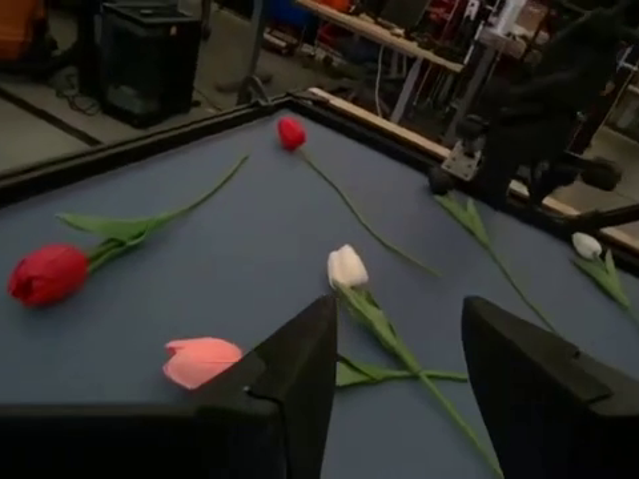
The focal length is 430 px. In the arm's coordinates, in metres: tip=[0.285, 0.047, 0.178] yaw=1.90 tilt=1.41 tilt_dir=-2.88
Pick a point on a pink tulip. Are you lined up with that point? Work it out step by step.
Pink tulip: pixel (201, 362)
Spot straight below the gripper: below the picture
Error right in the picture ≈ -0.058 m
Error up in the picture ≈ 0.103 m
Picture right, in the arm's axes = (cos(yaw), sin(yaw)) = (cos(1.90), sin(1.90)) = (-0.323, 0.946)
Picture up, in the arm's axes = (-sin(yaw), cos(yaw)) = (-0.946, -0.323)
Move = error right * picture right + error up * picture up = -0.058 * (-0.323, 0.946) + 0.103 * (-0.946, -0.323) = (-0.079, -0.088) m
Goal = tip + move = (0.285, 0.047) + (-0.079, -0.088) = (0.206, -0.041) m
Distance to move = sqrt((-0.079)^2 + (-0.088)^2) = 0.118 m
Lined up (within 0.02 m)? 0.118 >= 0.02, so no
